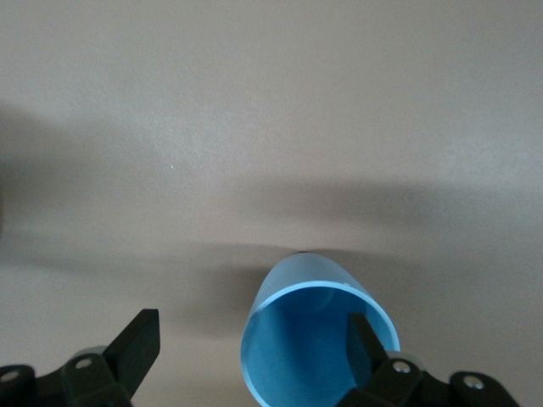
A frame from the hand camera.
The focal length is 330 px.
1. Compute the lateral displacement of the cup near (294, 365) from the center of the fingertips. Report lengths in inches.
Just about 0.9 inches right.
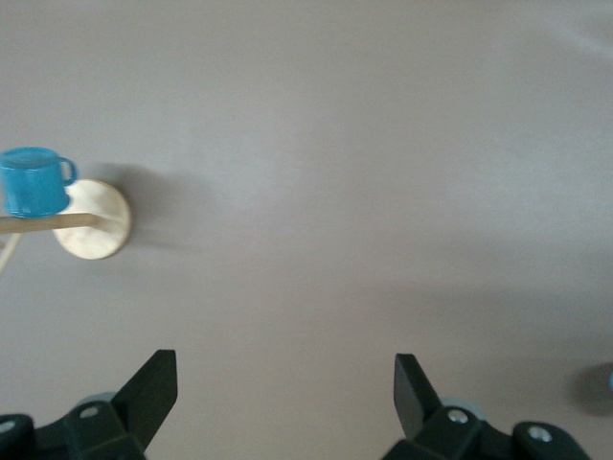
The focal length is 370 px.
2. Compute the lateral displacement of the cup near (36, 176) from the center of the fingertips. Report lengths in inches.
Just about 12.7 inches left.
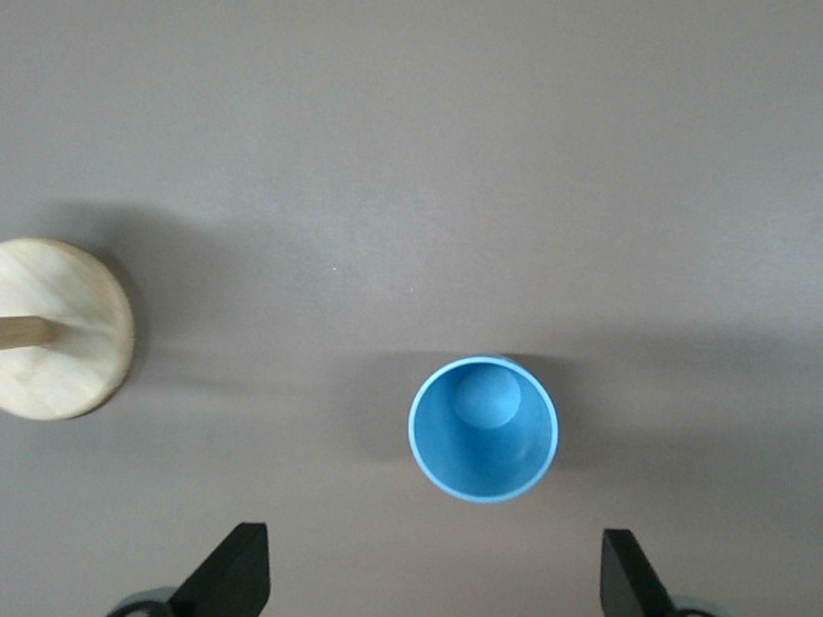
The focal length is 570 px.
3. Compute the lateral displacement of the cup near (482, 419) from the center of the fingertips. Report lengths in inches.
Just about 0.7 inches right.
